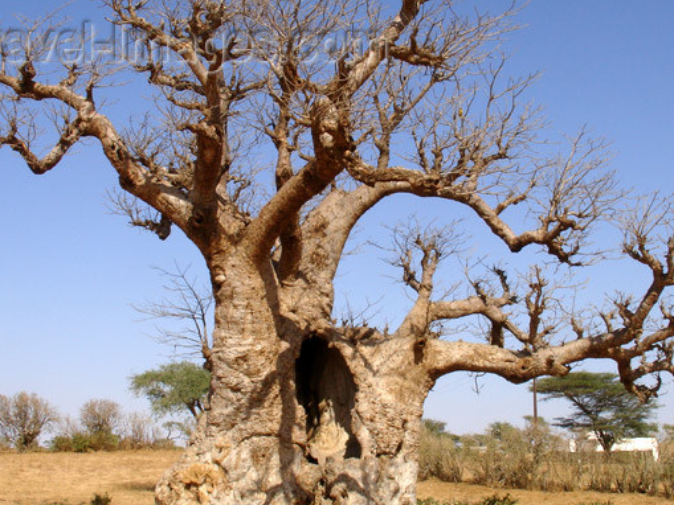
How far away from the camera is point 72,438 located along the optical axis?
1895 centimetres

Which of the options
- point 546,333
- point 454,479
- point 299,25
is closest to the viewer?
point 299,25

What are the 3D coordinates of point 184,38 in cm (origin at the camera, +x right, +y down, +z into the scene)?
(-174, -245, 895)

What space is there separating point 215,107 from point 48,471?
9.94 m

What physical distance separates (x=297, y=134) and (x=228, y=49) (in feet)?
4.32

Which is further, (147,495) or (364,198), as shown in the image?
(147,495)

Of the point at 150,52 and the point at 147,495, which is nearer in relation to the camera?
the point at 150,52

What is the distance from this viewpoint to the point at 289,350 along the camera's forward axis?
360 inches

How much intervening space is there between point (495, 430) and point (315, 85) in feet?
74.5

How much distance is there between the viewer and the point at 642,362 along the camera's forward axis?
10.2 metres

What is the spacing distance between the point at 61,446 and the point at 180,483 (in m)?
11.6

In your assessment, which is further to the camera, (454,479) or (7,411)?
(7,411)

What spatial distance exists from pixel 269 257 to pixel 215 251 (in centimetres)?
63

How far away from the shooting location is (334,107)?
7310 millimetres

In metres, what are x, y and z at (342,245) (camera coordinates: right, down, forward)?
(0.07, -0.09, 10.09)

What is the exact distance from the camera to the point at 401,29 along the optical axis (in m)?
8.87

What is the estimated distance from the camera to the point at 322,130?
740 centimetres

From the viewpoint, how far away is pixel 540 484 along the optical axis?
556 inches

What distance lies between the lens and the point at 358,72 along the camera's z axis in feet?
27.0

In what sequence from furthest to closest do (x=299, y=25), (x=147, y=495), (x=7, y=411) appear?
(x=7, y=411), (x=147, y=495), (x=299, y=25)

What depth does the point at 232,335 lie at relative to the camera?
8735 mm

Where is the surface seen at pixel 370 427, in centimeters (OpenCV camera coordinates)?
(38, 201, 881)

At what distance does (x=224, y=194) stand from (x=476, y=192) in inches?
124
